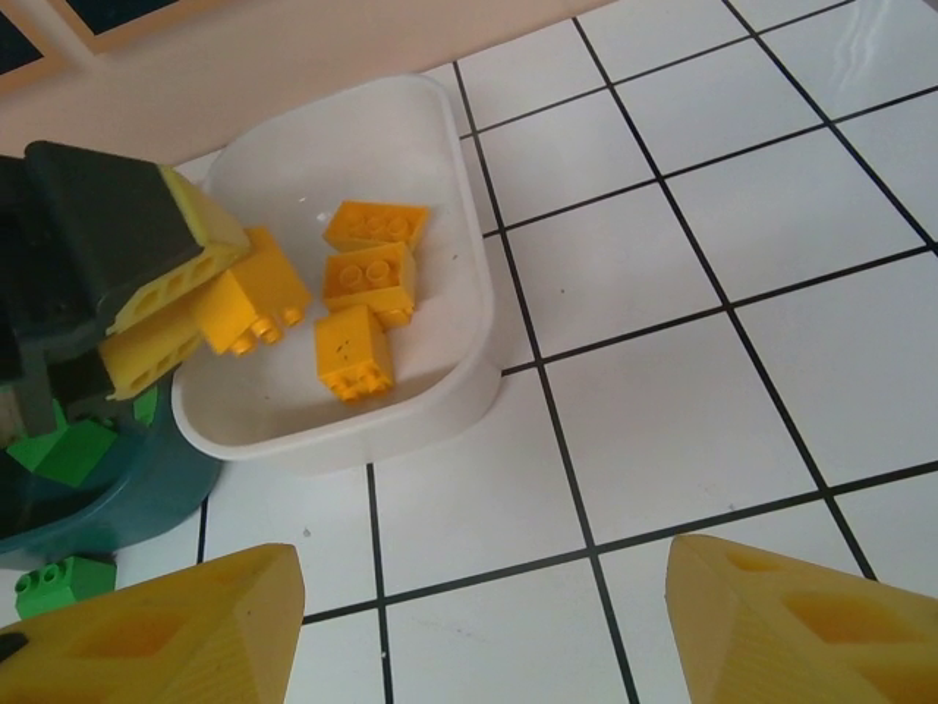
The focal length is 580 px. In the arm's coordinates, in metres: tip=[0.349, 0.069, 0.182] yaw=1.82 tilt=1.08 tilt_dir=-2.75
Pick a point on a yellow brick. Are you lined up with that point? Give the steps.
Yellow brick: at (353, 352)
Where the gripper would land if lowered straight down: (598, 676)
Error right in the picture ≈ -0.101 m
Error up in the picture ≈ 0.149 m
Picture right, in the arm's axes = (cos(yaw), sin(yaw)) = (cos(1.82), sin(1.82)) = (-0.247, 0.969)
Picture up, in the arm's axes = (-sin(yaw), cos(yaw)) = (-0.969, -0.247)
Move = error right × picture right + error up × picture up = -0.101 × (-0.247, 0.969) + 0.149 × (-0.969, -0.247) = (-0.119, -0.135) m
Goal = tip + move = (0.349, 0.069) + (-0.119, -0.135) = (0.230, -0.066) m
Distance to move = √((-0.119)² + (-0.135)²) = 0.180 m
Lined up (within 0.02 m)? 0.180 ≥ 0.02, so no
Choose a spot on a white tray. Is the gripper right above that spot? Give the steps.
White tray: at (378, 140)
Where the gripper would land if lowered straight down: (598, 676)
Error right in the picture ≈ -0.100 m
Error up in the picture ≈ 0.323 m
Picture right, in the arm's axes = (cos(yaw), sin(yaw)) = (cos(1.82), sin(1.82)) = (-0.247, 0.969)
Picture up, in the arm's axes = (-sin(yaw), cos(yaw)) = (-0.969, -0.247)
Move = error right × picture right + error up × picture up = -0.100 × (-0.247, 0.969) + 0.323 × (-0.969, -0.247) = (-0.288, -0.177) m
Goal = tip + move = (0.349, 0.069) + (-0.288, -0.177) = (0.061, -0.108) m
Distance to move = √((-0.288)² + (-0.177)²) = 0.338 m
Lined up (within 0.02 m)? 0.338 ≥ 0.02, so no
